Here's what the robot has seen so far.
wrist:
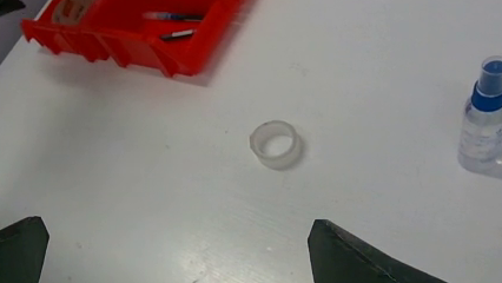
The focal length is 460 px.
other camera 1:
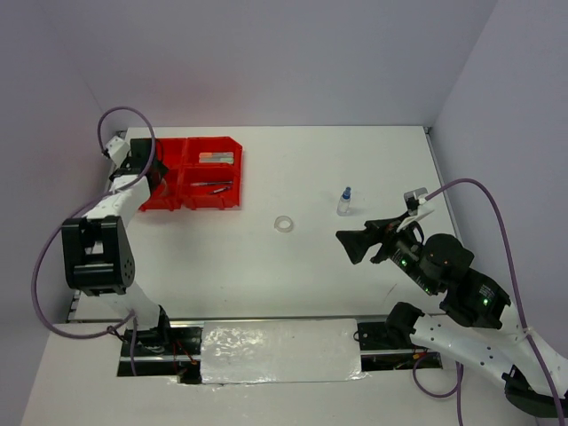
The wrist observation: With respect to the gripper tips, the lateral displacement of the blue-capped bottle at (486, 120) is 23cm right.
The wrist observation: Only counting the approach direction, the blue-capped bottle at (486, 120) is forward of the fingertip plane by 17cm.
